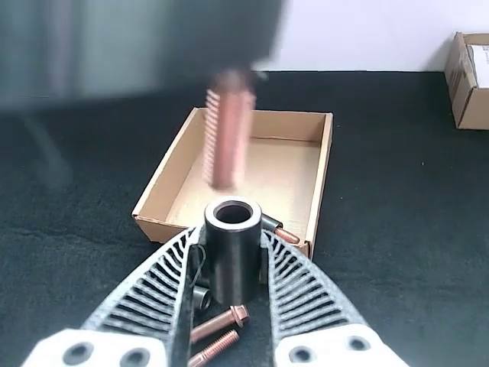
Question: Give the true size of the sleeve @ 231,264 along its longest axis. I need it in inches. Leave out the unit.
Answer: 1.7

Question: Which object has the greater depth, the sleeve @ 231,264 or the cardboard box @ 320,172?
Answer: cardboard box

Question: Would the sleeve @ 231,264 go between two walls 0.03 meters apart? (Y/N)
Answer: Y

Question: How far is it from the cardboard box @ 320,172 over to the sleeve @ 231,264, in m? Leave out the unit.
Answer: 0.200

